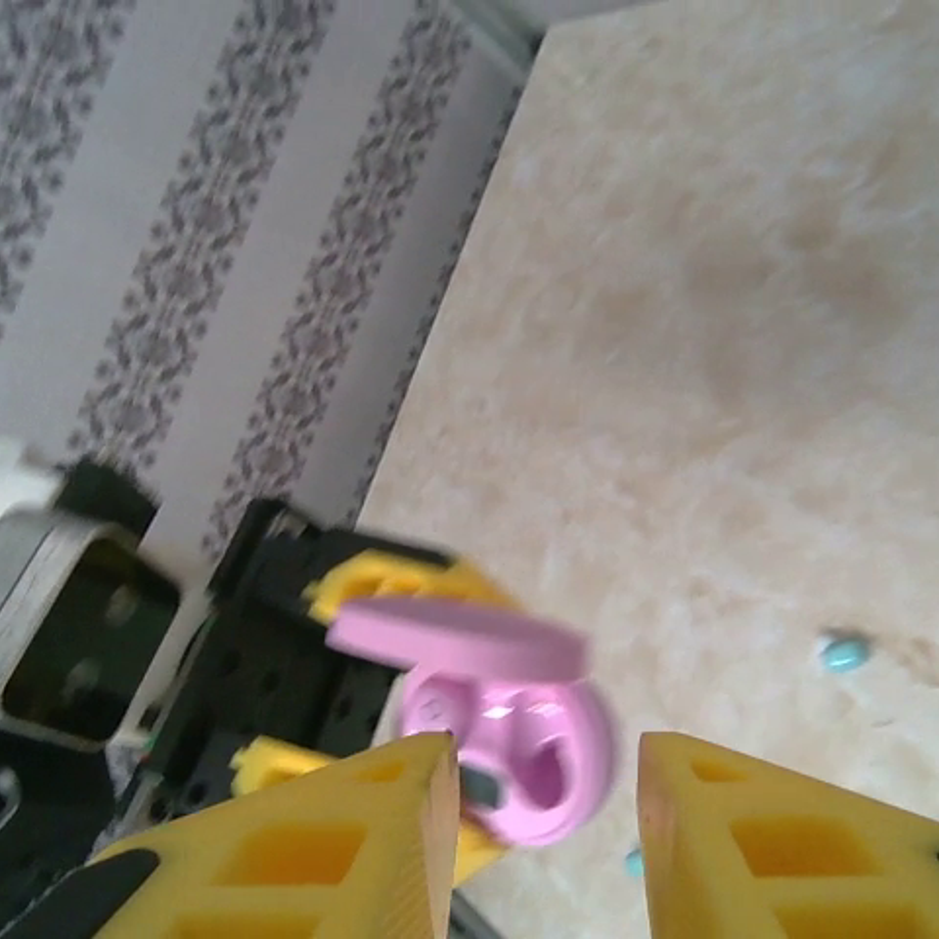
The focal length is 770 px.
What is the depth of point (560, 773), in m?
0.171
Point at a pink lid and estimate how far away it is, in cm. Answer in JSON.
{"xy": [462, 640], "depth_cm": 14.6}
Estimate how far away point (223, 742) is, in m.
0.193
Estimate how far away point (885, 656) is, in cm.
39.6
